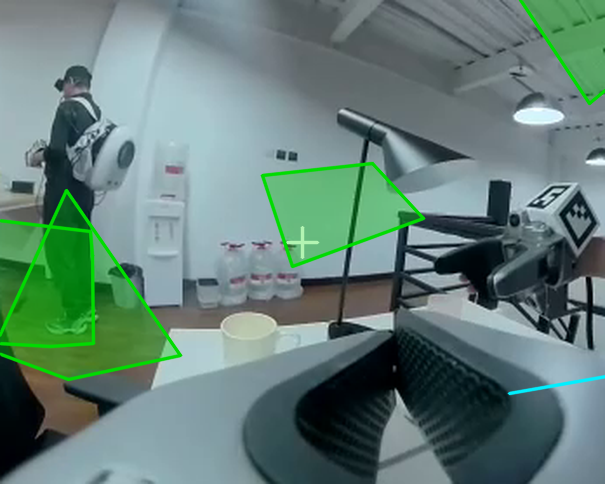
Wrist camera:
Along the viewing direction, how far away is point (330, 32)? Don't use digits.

two hundred twenty-one centimetres

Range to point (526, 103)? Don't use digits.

one hundred forty-six centimetres

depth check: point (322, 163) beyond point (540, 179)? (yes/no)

no

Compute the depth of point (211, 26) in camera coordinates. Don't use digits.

two hundred three centimetres

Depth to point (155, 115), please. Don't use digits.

two hundred twelve centimetres

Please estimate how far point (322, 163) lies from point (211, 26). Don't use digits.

one hundred seventy-two centimetres

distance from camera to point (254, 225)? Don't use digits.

two hundred fifty-five centimetres

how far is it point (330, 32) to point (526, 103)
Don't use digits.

two hundred seven centimetres

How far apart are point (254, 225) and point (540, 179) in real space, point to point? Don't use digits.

four hundred seventy-six centimetres

